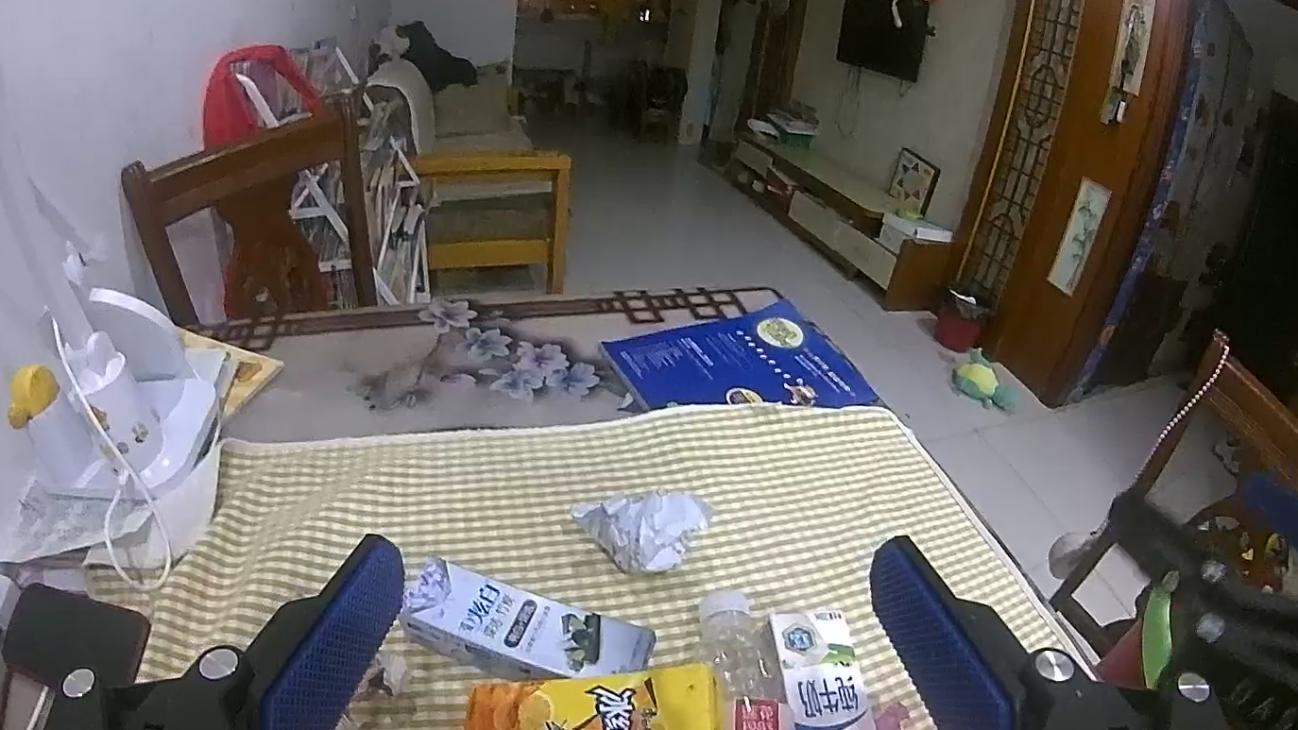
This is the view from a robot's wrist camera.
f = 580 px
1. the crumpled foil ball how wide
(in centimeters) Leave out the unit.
5.5
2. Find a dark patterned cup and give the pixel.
No dark patterned cup in view.
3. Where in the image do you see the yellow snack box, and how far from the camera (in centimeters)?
column 610, row 729, 23.7 cm
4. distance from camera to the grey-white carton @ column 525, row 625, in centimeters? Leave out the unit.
31.2
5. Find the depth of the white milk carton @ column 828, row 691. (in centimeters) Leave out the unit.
29.0
